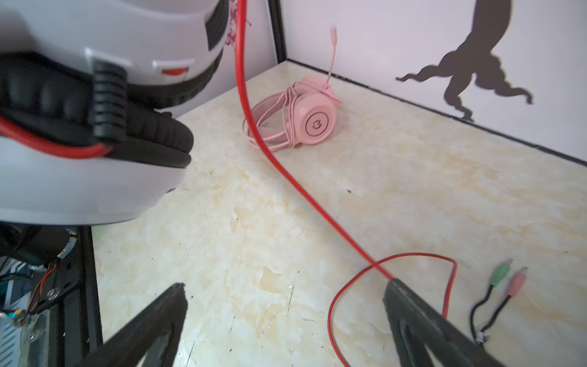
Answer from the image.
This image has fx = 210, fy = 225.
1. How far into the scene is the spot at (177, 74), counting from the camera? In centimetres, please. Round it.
8 cm
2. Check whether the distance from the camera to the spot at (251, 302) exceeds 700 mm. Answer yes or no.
no
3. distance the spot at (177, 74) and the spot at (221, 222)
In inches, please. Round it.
13 in
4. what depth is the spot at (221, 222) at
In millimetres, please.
372 mm
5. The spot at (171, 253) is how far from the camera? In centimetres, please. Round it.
35 cm
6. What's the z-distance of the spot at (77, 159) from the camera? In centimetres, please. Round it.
7 cm
